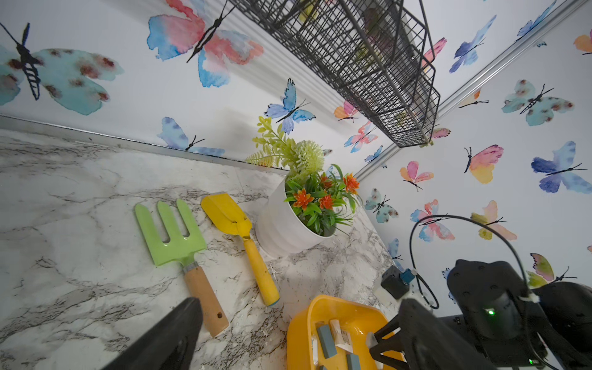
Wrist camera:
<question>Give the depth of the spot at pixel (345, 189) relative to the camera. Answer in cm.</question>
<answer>Around 31.4 centimetres</answer>
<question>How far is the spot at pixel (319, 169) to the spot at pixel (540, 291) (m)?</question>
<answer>Around 0.298 metres</answer>
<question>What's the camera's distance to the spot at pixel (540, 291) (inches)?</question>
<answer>Around 8.7 inches</answer>
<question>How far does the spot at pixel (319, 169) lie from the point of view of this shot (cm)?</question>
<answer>Around 36.8 centimetres</answer>
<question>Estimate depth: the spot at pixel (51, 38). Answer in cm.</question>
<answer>Around 22.9 centimetres</answer>
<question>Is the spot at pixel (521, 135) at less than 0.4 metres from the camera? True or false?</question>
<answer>False</answer>
